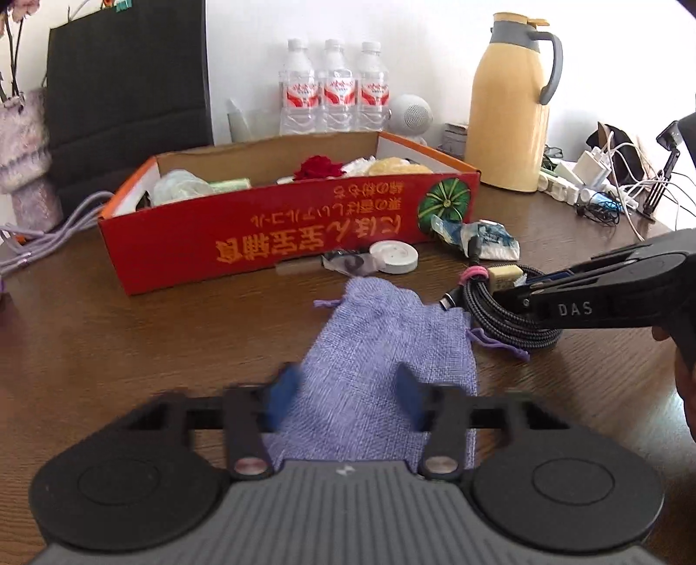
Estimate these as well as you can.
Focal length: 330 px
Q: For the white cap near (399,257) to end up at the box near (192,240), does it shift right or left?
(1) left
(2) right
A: 1
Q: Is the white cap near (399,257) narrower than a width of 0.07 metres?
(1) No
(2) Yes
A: 2
